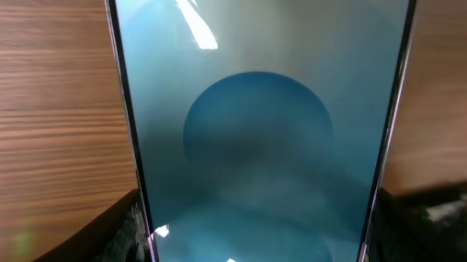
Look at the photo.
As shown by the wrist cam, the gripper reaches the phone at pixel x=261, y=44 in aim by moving up.
